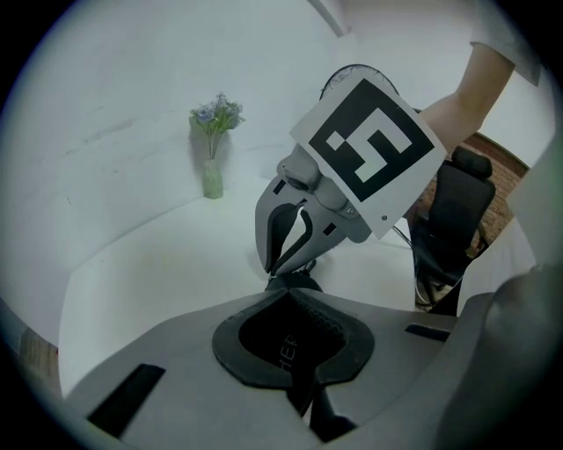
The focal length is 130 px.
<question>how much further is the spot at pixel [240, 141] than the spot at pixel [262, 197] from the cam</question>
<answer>30.8 cm</answer>
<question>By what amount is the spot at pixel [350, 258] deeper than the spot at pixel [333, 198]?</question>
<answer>9.9 cm</answer>
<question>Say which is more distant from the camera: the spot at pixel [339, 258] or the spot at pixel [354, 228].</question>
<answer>The spot at pixel [339, 258]</answer>
